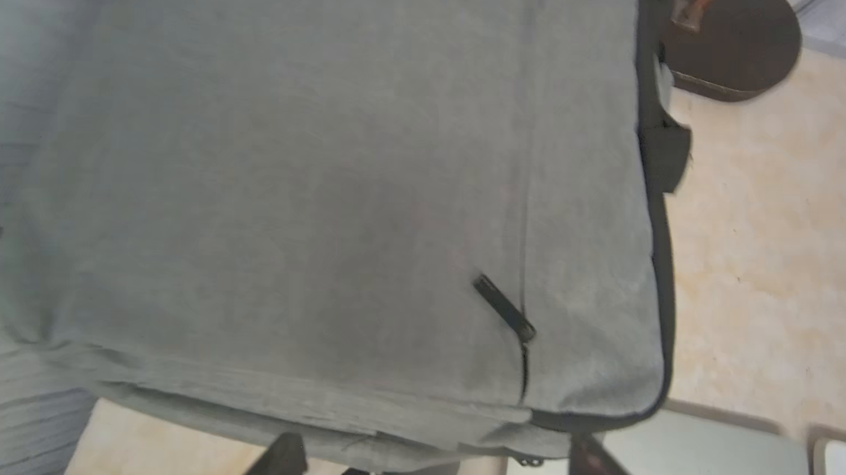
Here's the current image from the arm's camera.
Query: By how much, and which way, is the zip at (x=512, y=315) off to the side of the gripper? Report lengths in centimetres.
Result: Right 4.5 cm
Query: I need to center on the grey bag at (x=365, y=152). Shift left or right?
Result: Left
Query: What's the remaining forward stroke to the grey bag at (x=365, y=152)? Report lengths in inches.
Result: About 4.9 in
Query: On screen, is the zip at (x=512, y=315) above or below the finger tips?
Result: Above
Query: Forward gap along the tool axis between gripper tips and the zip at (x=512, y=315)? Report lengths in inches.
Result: About 3.0 in
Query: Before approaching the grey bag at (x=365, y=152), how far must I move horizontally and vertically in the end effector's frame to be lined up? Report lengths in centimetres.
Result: Left 2.7 cm and up 3.2 cm
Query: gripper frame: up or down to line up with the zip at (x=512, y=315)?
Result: Down
